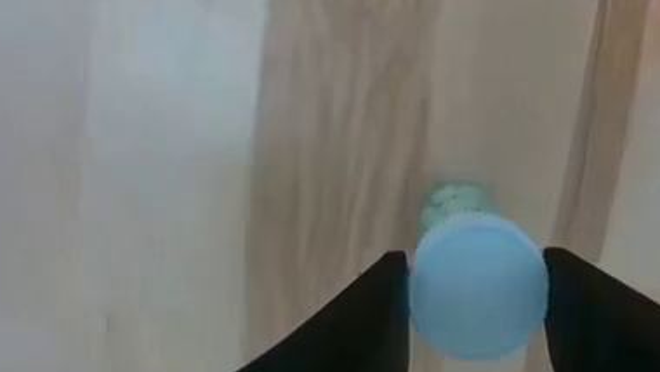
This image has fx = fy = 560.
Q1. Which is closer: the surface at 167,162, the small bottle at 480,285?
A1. That would be the small bottle at 480,285.

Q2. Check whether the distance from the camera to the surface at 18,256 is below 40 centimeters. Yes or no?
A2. yes

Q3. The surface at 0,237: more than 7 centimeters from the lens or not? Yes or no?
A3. yes

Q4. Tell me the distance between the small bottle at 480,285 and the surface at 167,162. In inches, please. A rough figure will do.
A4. Close to 4 inches.

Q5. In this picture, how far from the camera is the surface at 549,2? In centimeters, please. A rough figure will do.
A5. The depth is 15 centimeters.

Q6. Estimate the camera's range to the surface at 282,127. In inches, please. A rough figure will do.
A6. Looks like 6 inches.

